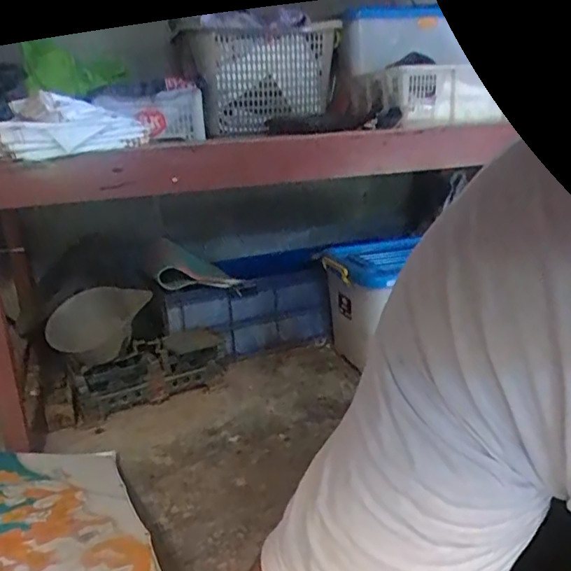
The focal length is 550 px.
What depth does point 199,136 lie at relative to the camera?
1.52 metres

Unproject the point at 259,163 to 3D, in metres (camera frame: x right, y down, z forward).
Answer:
(-0.061, -0.284, 1.287)

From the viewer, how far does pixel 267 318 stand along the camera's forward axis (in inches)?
71.38

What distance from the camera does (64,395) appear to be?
5.116 feet

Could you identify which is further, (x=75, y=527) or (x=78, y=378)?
(x=78, y=378)

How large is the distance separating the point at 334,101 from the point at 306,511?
1530mm

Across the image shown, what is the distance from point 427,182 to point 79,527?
5.285 feet

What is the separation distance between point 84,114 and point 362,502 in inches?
43.37

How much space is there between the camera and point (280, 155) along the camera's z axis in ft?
4.33

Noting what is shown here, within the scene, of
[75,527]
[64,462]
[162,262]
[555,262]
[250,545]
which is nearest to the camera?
[555,262]

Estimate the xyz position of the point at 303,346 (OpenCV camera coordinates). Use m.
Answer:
(0.062, 0.209, 1.914)

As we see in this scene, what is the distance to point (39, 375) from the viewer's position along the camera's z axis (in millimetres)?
1763

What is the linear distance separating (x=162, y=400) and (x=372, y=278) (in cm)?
69.6

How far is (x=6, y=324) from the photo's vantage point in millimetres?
1574

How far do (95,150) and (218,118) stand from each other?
0.50m

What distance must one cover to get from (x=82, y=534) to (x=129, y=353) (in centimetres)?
67.5

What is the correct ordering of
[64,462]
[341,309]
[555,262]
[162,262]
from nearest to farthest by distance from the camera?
[555,262], [64,462], [341,309], [162,262]

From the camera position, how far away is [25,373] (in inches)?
67.92

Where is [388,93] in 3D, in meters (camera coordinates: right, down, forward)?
(0.278, -0.521, 1.500)

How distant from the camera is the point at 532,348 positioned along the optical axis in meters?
0.21

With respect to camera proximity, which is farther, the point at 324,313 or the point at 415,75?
the point at 324,313

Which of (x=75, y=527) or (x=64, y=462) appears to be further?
(x=64, y=462)

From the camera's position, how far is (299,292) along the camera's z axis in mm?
1913
